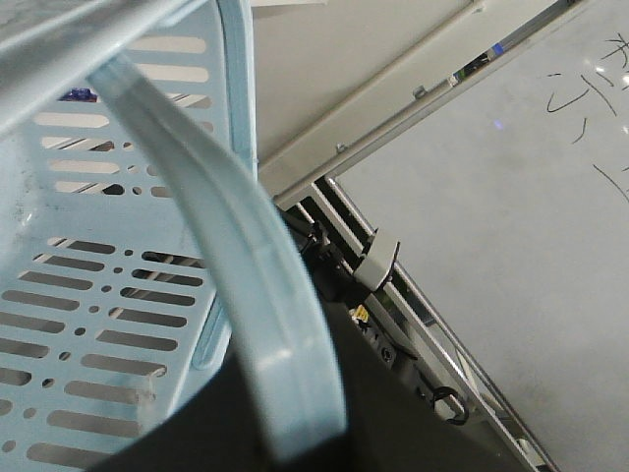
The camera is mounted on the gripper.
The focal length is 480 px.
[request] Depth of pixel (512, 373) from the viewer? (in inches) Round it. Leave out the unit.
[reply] 42
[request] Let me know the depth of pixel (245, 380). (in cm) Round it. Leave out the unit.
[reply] 7
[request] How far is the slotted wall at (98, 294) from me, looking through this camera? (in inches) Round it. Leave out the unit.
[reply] 12
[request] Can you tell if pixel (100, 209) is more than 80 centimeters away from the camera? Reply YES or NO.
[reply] NO.
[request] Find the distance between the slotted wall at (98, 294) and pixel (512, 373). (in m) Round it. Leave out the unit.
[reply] 1.00
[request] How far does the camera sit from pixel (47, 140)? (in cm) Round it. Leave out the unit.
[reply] 31
